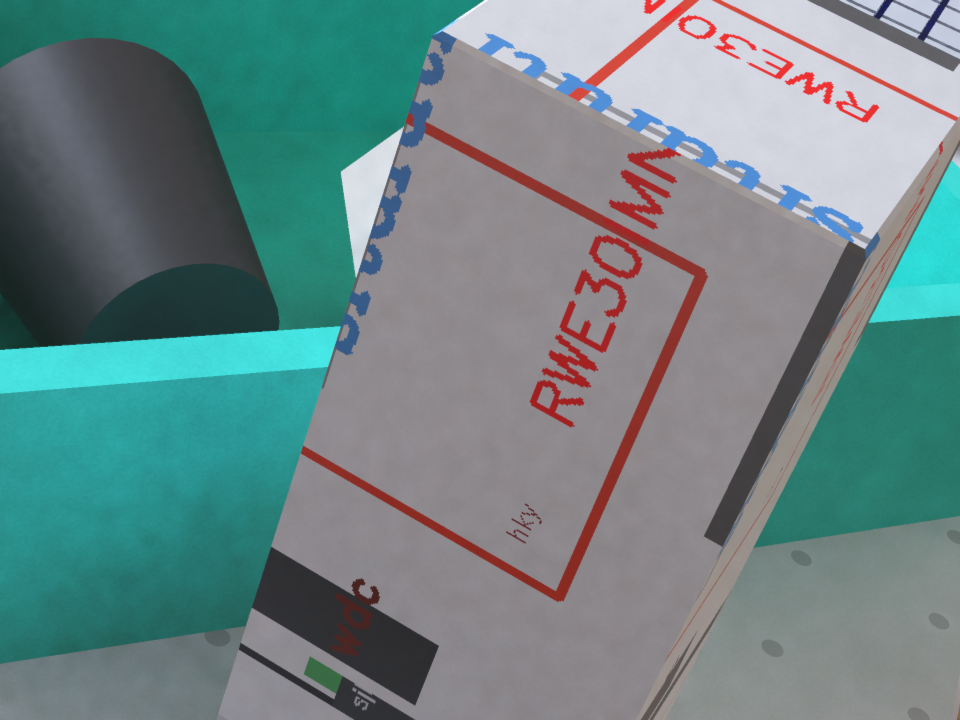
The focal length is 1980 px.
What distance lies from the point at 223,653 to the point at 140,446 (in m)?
0.065

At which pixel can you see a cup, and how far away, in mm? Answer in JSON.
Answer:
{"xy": [119, 203], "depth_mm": 441}

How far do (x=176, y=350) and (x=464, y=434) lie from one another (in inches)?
4.53

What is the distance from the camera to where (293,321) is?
0.527 metres

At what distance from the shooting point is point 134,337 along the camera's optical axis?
0.438m

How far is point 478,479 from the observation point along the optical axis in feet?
0.950

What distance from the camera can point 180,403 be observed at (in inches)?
15.12

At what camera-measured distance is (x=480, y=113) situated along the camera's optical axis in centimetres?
26.2

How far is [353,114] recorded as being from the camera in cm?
60.9

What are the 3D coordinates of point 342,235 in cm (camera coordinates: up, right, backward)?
(3.6, -3.9, -56.6)

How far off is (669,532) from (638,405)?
0.066ft

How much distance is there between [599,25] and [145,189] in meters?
0.192

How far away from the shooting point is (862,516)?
52.8cm

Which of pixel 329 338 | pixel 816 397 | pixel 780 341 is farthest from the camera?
pixel 329 338

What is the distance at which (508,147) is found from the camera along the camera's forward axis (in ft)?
0.861

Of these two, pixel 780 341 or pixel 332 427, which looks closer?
pixel 780 341

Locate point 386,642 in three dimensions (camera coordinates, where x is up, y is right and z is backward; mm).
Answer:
(-44, -15, -312)

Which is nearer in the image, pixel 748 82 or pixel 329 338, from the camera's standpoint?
pixel 748 82
